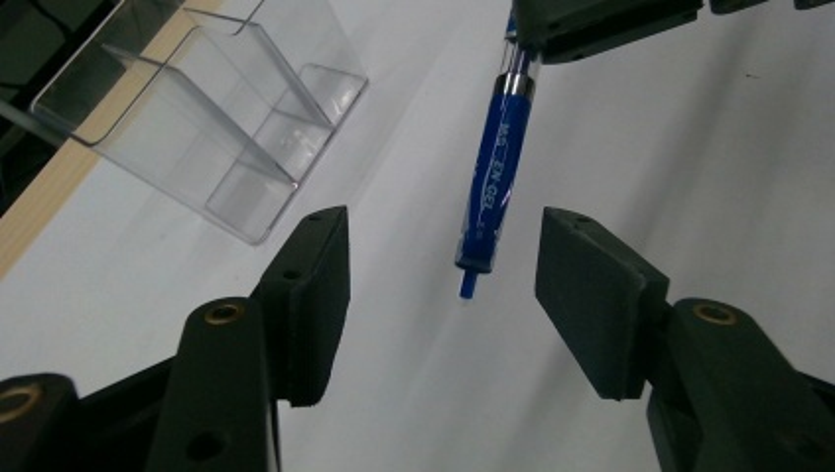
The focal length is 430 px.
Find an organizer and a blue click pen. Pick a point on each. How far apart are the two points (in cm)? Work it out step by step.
Organizer: at (207, 91), depth ~ 18.3 cm
Blue click pen: at (499, 152), depth ~ 11.9 cm
Gap across the image ~ 11.9 cm
Depth gap = 18.3 - 11.9 = 6.4 cm
Straight-line distance = sqrt(gap across the image**2 + depth gap**2) = sqrt(11.9**2 + 6.4**2) = 13.5 cm
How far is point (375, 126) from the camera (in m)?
0.26
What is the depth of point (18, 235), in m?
0.35
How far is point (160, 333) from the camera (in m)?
0.24
